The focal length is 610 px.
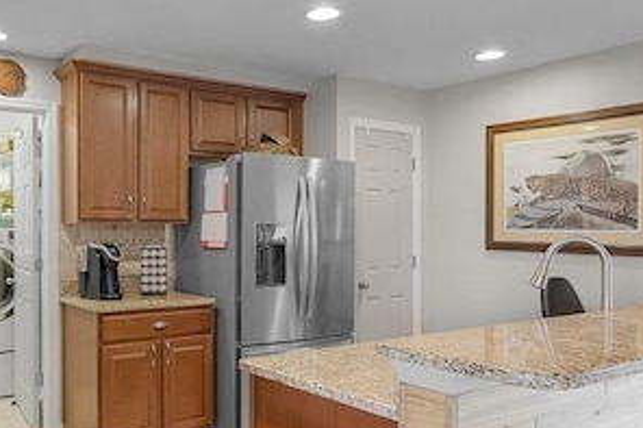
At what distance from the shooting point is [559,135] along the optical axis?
13.8ft

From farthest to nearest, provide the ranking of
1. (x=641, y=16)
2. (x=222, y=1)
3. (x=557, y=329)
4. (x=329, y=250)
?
(x=329, y=250), (x=641, y=16), (x=222, y=1), (x=557, y=329)

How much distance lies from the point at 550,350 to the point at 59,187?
307 cm

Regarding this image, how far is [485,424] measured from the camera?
4.87ft

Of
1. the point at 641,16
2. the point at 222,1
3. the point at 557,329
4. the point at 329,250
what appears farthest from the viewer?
the point at 329,250

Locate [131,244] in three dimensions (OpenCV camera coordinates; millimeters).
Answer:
(-1299, 205, 3946)

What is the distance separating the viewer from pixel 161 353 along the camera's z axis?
11.5 feet

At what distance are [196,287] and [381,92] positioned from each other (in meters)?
2.02

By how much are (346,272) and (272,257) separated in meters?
0.61

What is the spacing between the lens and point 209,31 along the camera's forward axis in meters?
3.32

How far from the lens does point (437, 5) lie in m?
3.12

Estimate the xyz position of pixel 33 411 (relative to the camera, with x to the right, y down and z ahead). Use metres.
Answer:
(-1.94, 1.33, 3.78)

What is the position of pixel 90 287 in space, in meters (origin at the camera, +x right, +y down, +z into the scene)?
(-1.44, 0.46, 3.57)

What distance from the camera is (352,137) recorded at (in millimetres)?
4517

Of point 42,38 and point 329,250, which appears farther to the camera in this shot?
point 329,250

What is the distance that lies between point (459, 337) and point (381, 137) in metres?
3.25

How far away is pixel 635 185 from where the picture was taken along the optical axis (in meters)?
3.88

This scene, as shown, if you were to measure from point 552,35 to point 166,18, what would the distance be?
216 cm

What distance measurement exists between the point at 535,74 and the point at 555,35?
66 centimetres

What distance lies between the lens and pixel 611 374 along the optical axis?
1333 millimetres

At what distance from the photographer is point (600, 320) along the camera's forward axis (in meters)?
2.00

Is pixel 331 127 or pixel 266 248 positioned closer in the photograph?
pixel 266 248

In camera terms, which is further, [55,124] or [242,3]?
[55,124]
